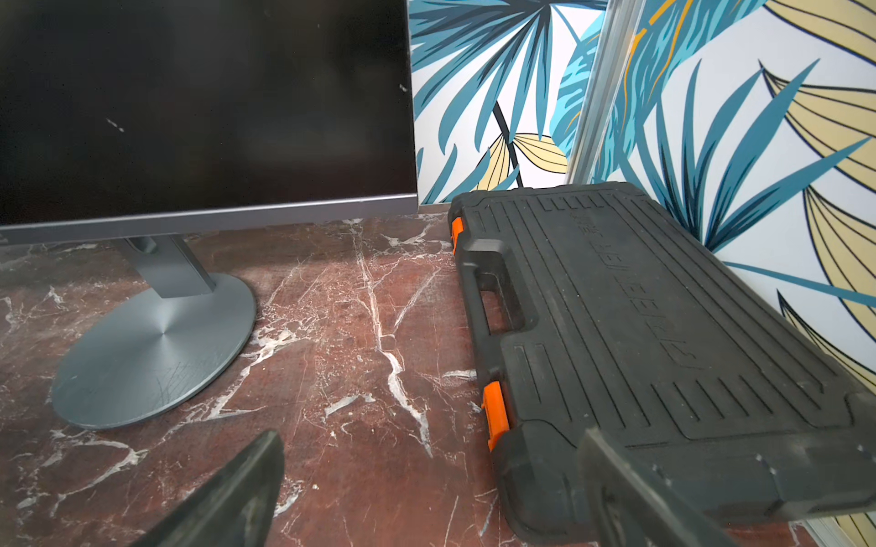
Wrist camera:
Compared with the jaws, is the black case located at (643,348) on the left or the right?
Right.
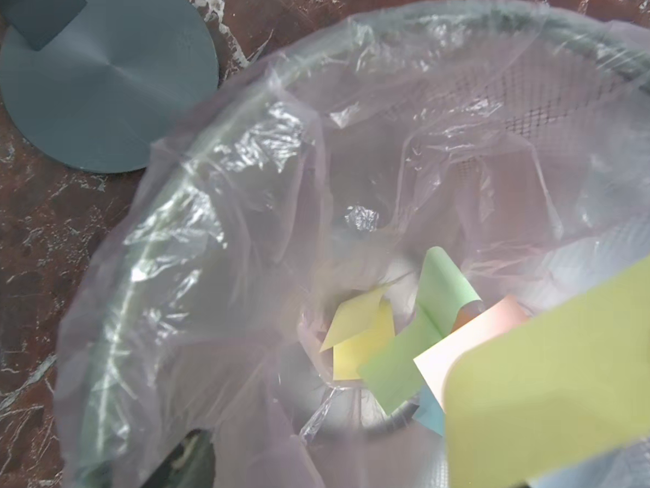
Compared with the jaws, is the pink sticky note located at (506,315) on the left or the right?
Right.
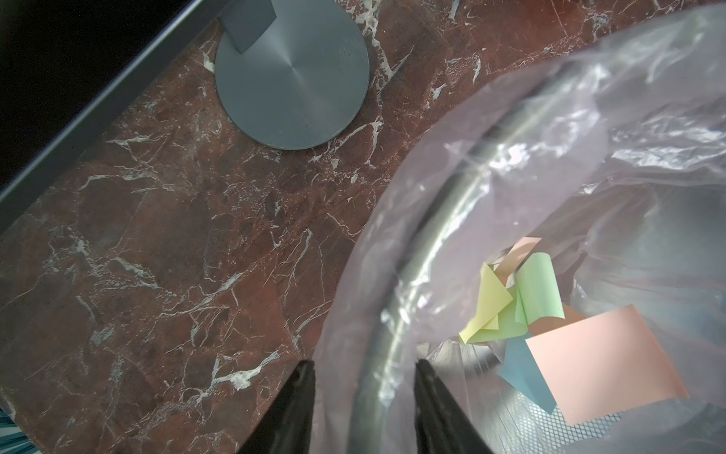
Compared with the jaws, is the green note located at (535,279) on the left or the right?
Right.
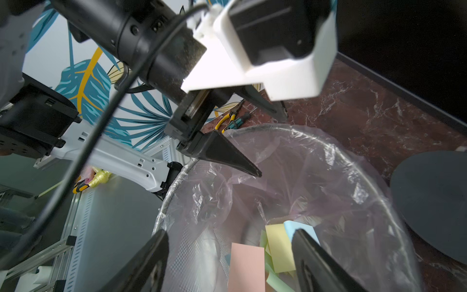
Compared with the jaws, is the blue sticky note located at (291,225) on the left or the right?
Right.
